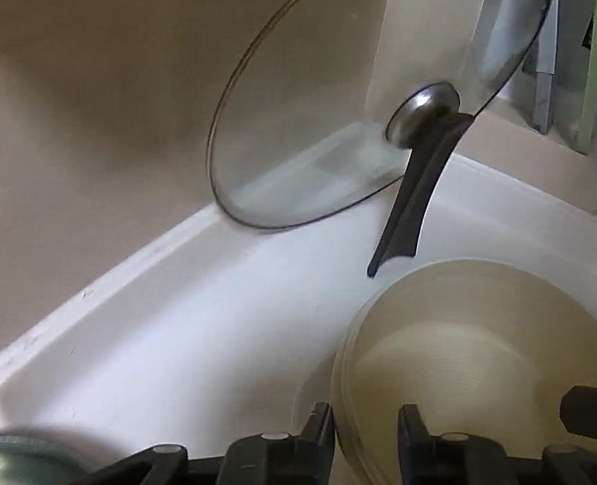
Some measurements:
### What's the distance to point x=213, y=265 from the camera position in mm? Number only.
406

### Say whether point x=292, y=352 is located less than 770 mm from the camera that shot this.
yes

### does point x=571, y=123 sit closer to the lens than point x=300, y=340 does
no

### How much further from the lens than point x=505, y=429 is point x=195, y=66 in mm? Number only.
123

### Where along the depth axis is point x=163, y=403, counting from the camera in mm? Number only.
310

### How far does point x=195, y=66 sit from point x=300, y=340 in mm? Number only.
212

